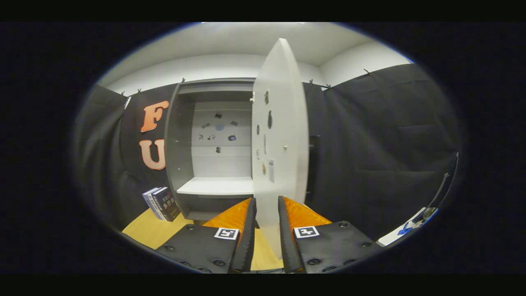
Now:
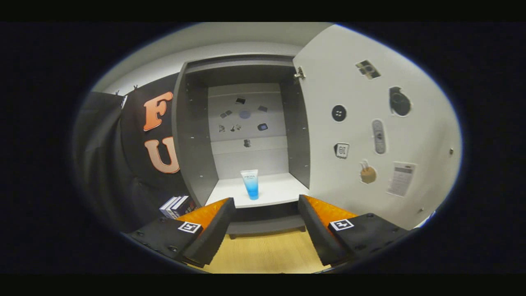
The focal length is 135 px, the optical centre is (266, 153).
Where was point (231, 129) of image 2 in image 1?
[208, 138]
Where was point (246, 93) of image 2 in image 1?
[223, 110]
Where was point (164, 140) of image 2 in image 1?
[156, 142]
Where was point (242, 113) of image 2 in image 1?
[217, 126]
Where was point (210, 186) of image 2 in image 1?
[185, 179]
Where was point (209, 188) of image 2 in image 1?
[183, 180]
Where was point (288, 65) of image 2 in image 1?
[250, 91]
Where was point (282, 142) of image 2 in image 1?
[245, 151]
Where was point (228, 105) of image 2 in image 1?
[208, 119]
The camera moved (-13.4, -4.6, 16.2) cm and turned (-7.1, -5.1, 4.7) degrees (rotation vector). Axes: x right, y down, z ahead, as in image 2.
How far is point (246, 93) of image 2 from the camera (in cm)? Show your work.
Same point in image 1: (223, 110)
Lens distortion: too large to triangulate
Estimated depth ≈ 60.6 cm
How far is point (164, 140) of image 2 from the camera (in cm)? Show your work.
Same point in image 1: (156, 142)
Lens distortion: too large to triangulate
Estimated depth ≈ 68.1 cm
